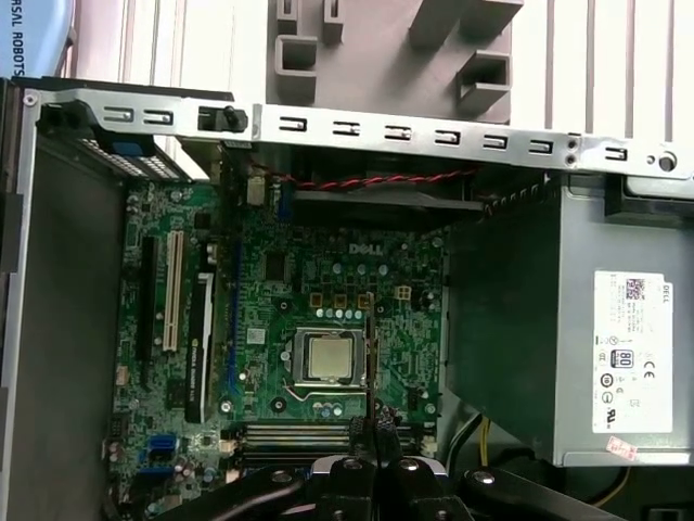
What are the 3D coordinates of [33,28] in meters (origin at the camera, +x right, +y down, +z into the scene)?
(-0.218, -0.164, 0.295)

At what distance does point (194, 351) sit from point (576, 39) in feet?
1.342

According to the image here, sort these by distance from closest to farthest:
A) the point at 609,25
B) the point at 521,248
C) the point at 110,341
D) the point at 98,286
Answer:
the point at 521,248
the point at 98,286
the point at 110,341
the point at 609,25

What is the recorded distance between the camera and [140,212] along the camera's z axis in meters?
0.318

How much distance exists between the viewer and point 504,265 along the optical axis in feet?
0.858

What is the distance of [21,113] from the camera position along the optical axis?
0.168m

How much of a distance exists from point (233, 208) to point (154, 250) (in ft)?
0.226

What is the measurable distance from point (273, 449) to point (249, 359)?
7.0cm

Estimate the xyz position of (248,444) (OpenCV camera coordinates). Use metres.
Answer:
(-0.073, 0.133, 0.318)

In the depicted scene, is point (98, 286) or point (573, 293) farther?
point (98, 286)

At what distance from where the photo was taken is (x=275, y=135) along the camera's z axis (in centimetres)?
17.6

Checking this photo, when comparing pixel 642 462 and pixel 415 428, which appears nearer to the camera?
pixel 642 462

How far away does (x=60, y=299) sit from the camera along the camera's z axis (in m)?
0.240

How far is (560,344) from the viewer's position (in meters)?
0.204

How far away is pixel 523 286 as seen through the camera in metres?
0.238

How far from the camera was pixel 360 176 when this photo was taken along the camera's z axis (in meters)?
0.194

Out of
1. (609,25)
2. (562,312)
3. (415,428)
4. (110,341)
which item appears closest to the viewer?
(562,312)

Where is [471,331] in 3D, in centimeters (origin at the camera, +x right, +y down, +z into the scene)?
(8.9, 4.7, 30.7)

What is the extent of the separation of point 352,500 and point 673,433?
19.9 centimetres

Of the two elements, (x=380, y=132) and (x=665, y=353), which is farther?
(x=665, y=353)

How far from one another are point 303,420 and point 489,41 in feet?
1.146

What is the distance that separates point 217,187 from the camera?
0.258 metres

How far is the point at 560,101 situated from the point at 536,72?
0.033 meters
